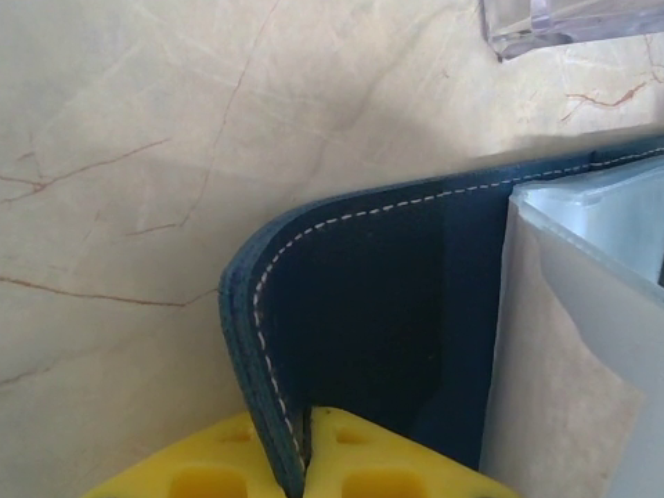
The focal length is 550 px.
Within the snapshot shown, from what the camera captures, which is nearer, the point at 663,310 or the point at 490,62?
the point at 663,310

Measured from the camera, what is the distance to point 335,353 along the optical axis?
0.307ft

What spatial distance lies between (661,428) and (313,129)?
65 mm

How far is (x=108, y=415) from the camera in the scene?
0.250 ft

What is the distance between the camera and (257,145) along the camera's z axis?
0.257 feet

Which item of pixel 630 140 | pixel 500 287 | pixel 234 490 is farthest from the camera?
pixel 630 140

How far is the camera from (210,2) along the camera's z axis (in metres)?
0.069

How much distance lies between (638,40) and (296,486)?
0.121 metres

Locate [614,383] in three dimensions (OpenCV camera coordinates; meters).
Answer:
(0.041, 0.020, 0.083)

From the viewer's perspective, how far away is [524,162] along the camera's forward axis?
0.364 ft

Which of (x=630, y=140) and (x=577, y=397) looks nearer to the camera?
(x=577, y=397)

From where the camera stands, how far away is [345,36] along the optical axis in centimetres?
8.2

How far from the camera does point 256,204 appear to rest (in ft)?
0.266

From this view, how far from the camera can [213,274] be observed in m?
0.080

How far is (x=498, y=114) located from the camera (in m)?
0.106

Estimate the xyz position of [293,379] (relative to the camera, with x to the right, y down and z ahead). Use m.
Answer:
(-0.006, 0.021, 0.086)

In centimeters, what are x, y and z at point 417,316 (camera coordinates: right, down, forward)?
(1.6, 1.2, 10.2)

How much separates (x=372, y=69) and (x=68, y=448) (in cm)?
7.2

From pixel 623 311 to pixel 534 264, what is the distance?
0.019 m

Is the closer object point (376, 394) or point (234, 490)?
point (234, 490)

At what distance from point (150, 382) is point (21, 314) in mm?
21

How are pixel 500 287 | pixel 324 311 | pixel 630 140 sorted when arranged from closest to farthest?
1. pixel 324 311
2. pixel 500 287
3. pixel 630 140

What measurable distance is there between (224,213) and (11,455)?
4.3 centimetres
